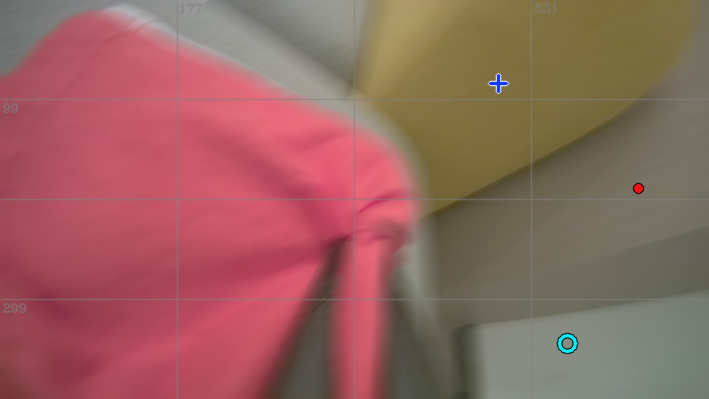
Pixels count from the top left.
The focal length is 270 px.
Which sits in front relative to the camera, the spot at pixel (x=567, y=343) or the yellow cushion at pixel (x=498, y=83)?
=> The yellow cushion at pixel (x=498, y=83).
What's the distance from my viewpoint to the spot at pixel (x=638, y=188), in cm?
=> Around 36.1 centimeters.
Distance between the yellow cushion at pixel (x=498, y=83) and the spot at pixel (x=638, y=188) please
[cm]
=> Around 24.3 centimeters.
